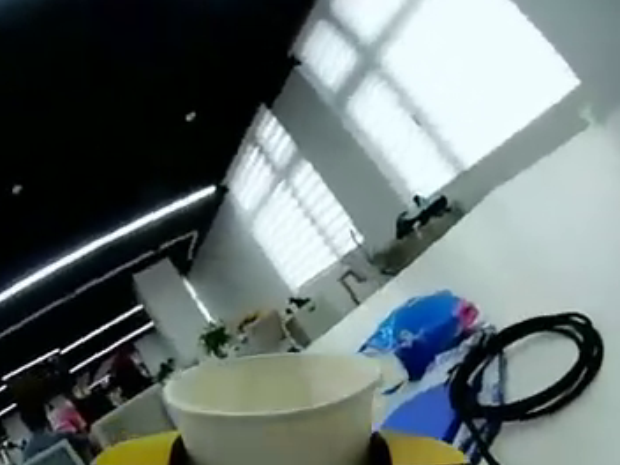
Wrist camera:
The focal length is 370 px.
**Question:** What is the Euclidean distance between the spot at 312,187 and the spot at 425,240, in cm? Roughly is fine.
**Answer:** 168 cm

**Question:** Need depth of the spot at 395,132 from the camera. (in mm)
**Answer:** 2818 mm

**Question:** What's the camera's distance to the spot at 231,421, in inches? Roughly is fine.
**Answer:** 3 in

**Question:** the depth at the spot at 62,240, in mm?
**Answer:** 3671 mm

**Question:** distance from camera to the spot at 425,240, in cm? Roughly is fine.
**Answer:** 250 cm

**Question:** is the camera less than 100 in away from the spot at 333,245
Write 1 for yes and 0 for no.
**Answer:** 0

